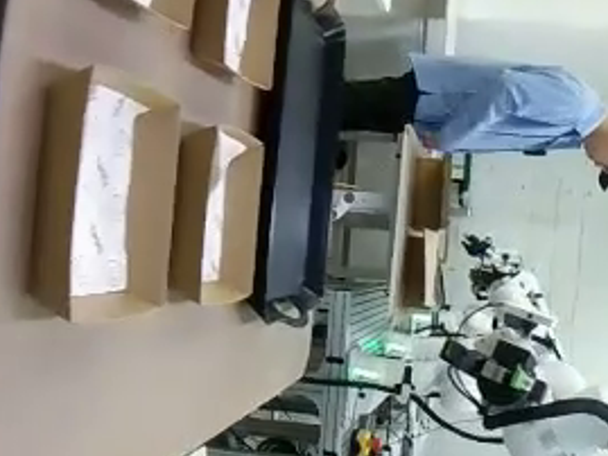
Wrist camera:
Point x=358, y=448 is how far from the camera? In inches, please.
It's about 107.6in away.
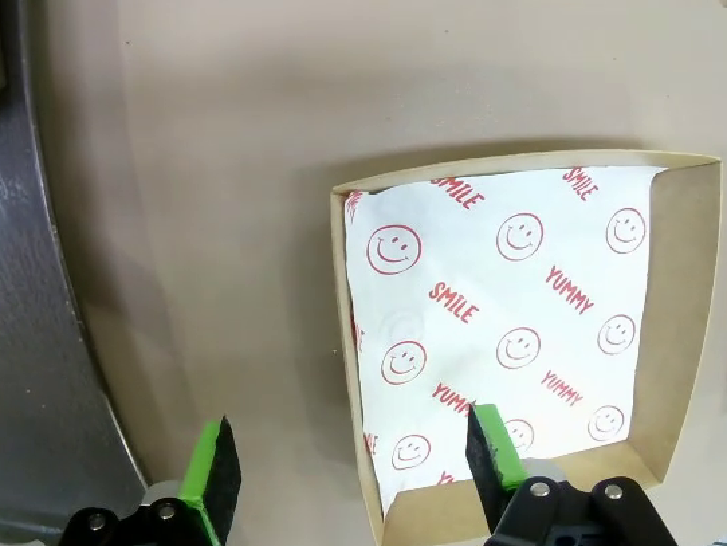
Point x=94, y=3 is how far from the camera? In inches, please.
It's about 5.2in away.
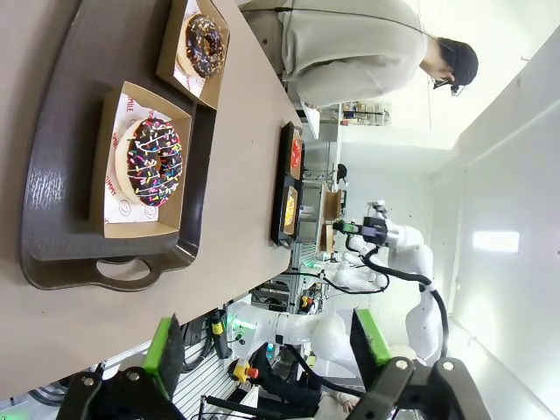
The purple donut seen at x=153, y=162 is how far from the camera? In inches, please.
It's about 11.9in away.
